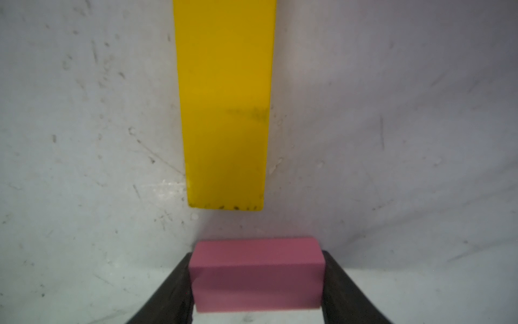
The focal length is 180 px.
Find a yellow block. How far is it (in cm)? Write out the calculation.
Location: (224, 112)
Endpoints: (180, 105), (269, 105)
Apparent size = 269 − 180 = 89 px
Actual size ≈ 3.0 cm
Distance = focal length × actual size / apparent size = 180 × 3.0 / 89 = 6.1 cm
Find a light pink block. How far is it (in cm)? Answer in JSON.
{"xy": [256, 277], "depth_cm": 8.1}
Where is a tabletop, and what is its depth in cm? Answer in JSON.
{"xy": [84, 139], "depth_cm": 7.8}
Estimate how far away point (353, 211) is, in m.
0.090
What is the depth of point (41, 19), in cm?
6.5
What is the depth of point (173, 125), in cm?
7.7
